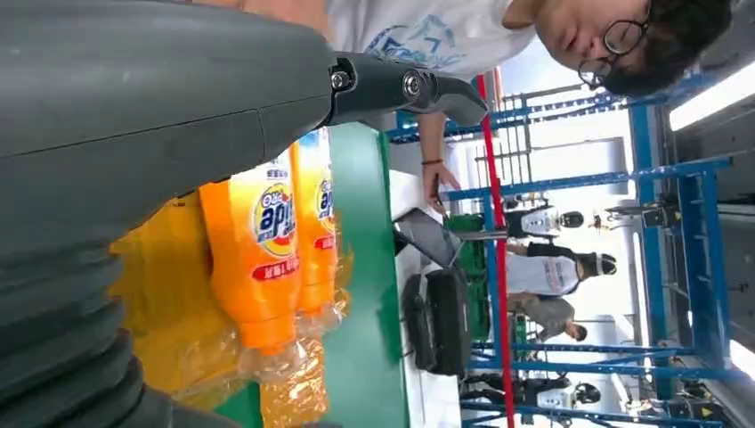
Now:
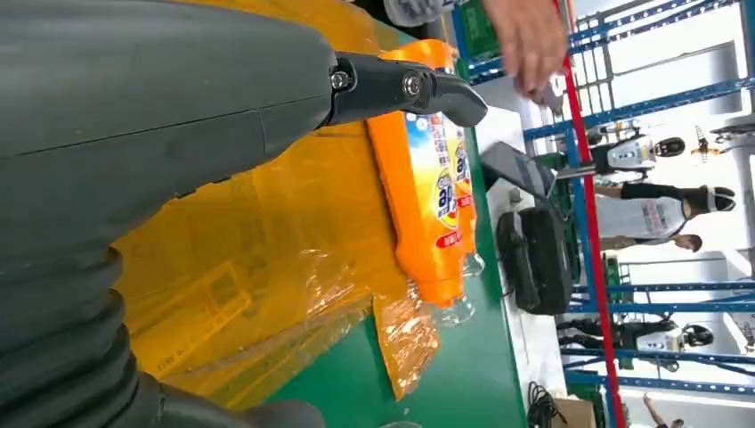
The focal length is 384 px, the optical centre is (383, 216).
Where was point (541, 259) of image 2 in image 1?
[443, 322]
